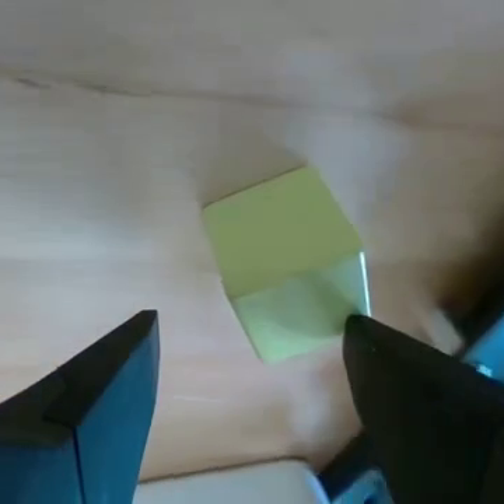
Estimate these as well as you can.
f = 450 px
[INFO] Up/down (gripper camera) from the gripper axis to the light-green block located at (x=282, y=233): up
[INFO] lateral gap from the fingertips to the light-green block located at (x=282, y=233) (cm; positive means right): 0.3
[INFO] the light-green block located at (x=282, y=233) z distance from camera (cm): 9.9
